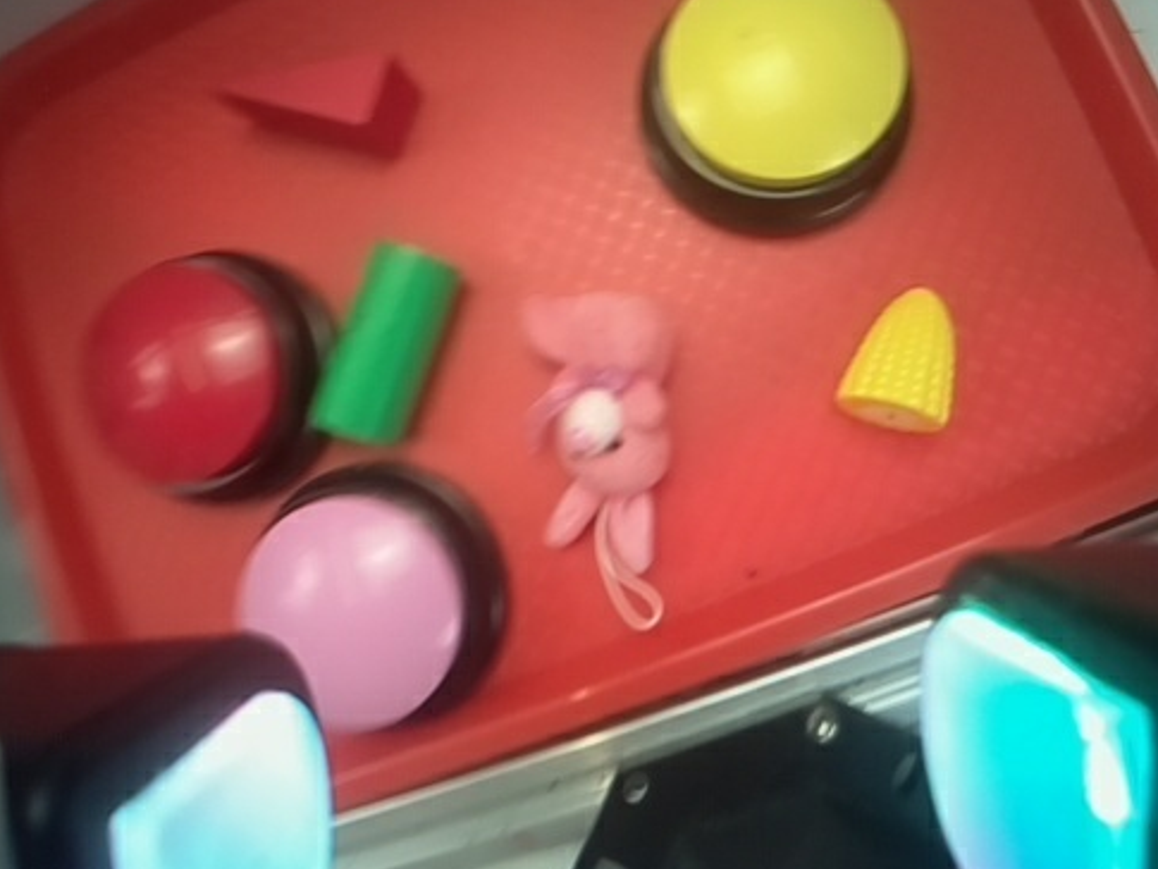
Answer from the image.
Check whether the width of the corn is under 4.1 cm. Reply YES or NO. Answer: YES
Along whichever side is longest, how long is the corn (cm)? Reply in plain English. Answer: In real life, the corn is about 4.2 cm long.
